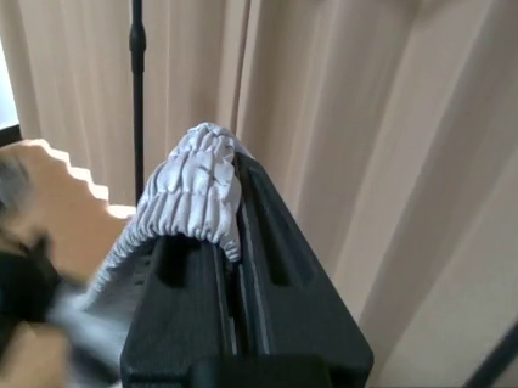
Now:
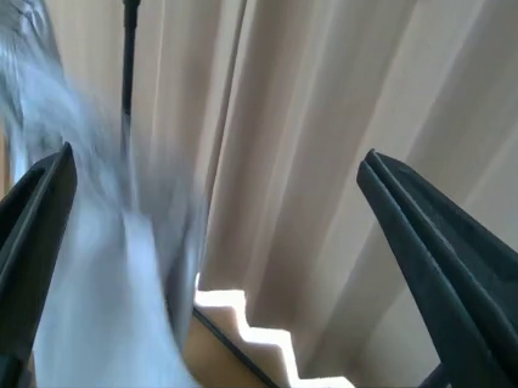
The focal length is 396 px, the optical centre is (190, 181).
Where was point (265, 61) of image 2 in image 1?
[269, 95]
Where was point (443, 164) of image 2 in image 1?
[450, 186]
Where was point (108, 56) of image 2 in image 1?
[118, 94]
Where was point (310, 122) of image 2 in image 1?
[317, 150]
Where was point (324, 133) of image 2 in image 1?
[331, 160]
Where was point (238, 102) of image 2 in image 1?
[246, 133]
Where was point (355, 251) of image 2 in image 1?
[372, 270]
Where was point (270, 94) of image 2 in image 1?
[276, 125]
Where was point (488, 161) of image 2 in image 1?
[493, 182]
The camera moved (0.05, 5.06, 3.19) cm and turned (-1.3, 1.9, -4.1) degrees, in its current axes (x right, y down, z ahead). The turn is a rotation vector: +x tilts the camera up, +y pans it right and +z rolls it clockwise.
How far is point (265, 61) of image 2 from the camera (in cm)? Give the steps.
Same point in image 1: (269, 95)
Lens distortion: small
Without the rotation = (269, 95) rotated by (1.3, -1.9, 4.1) degrees = (262, 92)
Disparity in y = 92 - 61 = 31 px
Pixels from centre = 92 - 181 = -89 px
Depth = (focal length × move down - pixels from centre × move ahead) / disparity = (396 × 5.06 - (-89) × 3.19) / 31 = (2003.76 - (-283.91)) / 31 = 2287.67 / 31 = 73.8 cm
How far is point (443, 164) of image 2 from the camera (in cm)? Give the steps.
Same point in image 1: (450, 186)
Lens distortion: small
Without the rotation = (450, 186) rotated by (1.3, -1.9, 4.1) degrees = (431, 195)
Disparity in y = 195 - 164 = 31 px
Pixels from centre = 195 - 181 = 14 px
Depth = (focal length × move down - pixels from centre × move ahead) / disparity = (396 × 5.06 - 14 × 3.19) / 31 = (2003.76 - 44.66) / 31 = 1959.1 / 31 = 63.2 cm
